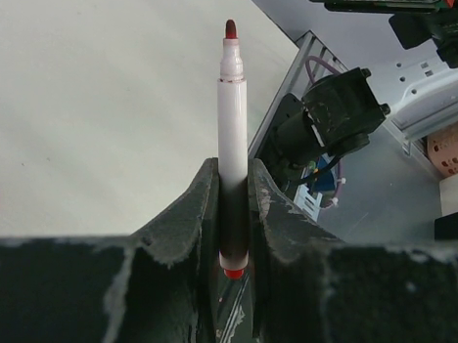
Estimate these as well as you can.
true length of the white pen located at [232, 84] (inches)	3.2
